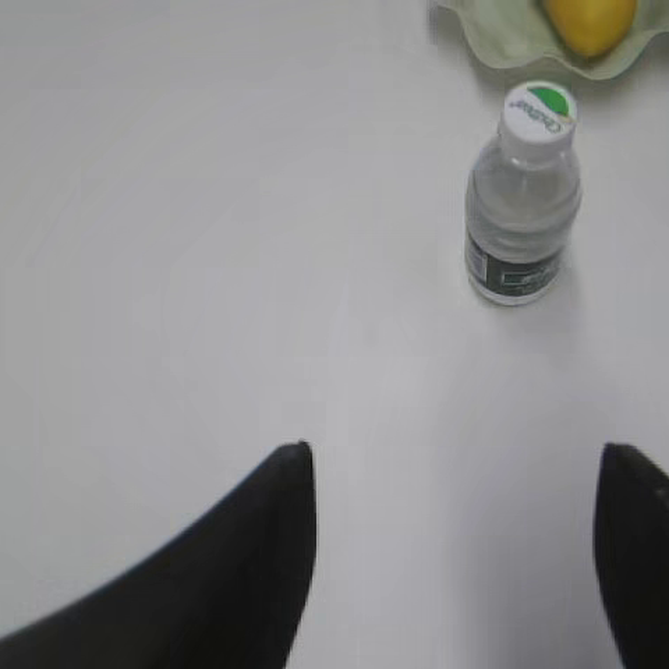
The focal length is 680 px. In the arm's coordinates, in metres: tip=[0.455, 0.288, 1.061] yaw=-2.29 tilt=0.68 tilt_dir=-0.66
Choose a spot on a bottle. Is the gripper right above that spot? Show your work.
Bottle: pixel (521, 215)
Where the gripper would land: (465, 524)
Offset right in the image ≈ 0.028 m
Offset up in the image ≈ 0.140 m
Image right, in the arm's axes = (cos(yaw), sin(yaw)) = (cos(-2.29), sin(-2.29)) = (-0.659, -0.752)
Image up, in the arm's axes = (-sin(yaw), cos(yaw)) = (0.752, -0.659)
Move = offset right · image right + offset up · image up = 0.028 · (-0.659, -0.752) + 0.140 · (0.752, -0.659) = (0.087, -0.113) m
Goal = tip + move = (0.455, 0.288) + (0.087, -0.113) = (0.542, 0.175) m
Length of the move = √(0.087² + (-0.113)²) = 0.143 m
Lined up (within 0.02 m)? 0.143 ≥ 0.02, so no
